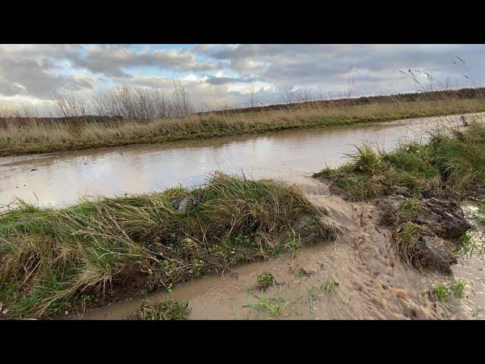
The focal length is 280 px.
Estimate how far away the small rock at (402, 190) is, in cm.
475.0
